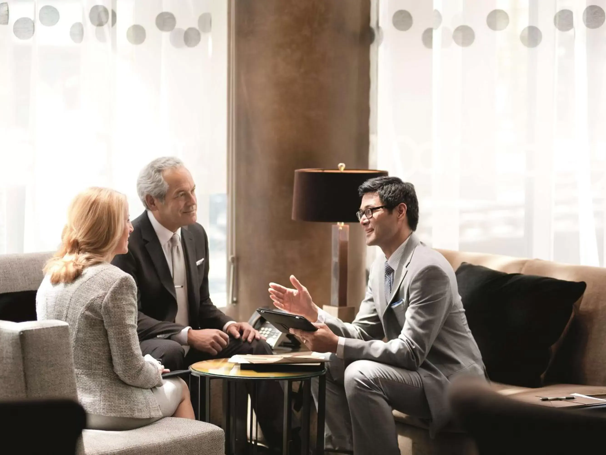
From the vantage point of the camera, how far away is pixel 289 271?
9497 mm

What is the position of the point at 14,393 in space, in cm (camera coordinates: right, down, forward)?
(-83, 47, 453)

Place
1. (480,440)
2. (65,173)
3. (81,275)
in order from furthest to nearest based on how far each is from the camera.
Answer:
(65,173)
(81,275)
(480,440)

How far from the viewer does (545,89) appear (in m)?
8.48

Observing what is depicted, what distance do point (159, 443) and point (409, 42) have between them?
4.59m

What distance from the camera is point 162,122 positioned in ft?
29.1

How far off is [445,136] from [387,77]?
24.2 inches

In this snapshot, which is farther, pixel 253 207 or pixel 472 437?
pixel 253 207

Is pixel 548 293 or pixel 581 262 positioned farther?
pixel 581 262

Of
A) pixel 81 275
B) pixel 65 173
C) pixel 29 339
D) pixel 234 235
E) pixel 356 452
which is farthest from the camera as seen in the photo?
pixel 234 235

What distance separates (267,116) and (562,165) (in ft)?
6.08

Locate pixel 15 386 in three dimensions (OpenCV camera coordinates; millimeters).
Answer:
(-819, 454, 4510)

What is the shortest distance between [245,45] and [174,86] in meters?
0.63

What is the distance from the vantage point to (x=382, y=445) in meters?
6.16

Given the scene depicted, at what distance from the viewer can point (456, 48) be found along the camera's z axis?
8951 millimetres

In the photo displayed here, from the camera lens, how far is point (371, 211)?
681cm

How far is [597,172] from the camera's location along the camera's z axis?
8.20 meters

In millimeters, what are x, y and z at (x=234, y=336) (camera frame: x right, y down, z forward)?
(-322, 511, 7431)

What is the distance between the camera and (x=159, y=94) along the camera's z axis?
8.80 meters

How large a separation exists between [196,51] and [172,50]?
210 mm

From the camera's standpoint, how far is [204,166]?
9.20 metres

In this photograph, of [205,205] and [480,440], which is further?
[205,205]

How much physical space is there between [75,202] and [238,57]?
12.9 ft
